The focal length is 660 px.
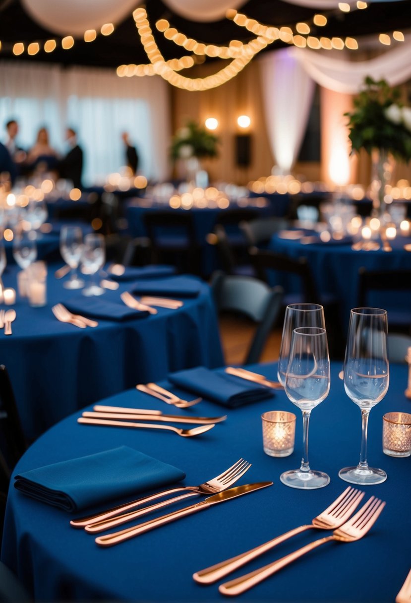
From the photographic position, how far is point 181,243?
7191 mm

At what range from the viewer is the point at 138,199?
368 inches

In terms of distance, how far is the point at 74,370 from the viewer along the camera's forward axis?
2.37 meters

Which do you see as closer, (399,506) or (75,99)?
(399,506)

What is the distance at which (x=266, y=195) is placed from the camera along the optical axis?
962cm

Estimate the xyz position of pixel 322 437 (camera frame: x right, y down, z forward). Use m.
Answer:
(0.25, 0.29, 1.41)

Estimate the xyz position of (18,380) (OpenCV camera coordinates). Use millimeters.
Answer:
(-650, 274, 2307)

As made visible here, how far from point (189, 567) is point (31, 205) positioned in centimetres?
411

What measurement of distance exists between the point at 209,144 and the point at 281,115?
5.43 meters

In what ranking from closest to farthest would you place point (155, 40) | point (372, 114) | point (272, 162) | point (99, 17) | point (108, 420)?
point (108, 420) < point (372, 114) < point (99, 17) < point (155, 40) < point (272, 162)

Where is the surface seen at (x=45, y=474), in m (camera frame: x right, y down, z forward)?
(-0.29, 0.31, 1.19)

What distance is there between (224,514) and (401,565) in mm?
293

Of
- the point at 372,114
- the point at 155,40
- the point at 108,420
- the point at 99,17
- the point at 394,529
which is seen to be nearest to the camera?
the point at 394,529

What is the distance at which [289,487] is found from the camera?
1186 mm

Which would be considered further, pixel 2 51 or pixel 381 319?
pixel 2 51

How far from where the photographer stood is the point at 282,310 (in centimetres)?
440

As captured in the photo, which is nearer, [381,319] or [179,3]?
[381,319]

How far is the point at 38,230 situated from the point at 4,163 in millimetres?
890

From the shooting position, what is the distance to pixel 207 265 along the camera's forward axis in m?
7.50

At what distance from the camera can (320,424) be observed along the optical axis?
148 centimetres

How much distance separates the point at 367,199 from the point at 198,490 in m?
7.97

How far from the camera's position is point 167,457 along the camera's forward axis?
4.35 feet

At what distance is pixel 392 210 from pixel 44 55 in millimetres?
11529
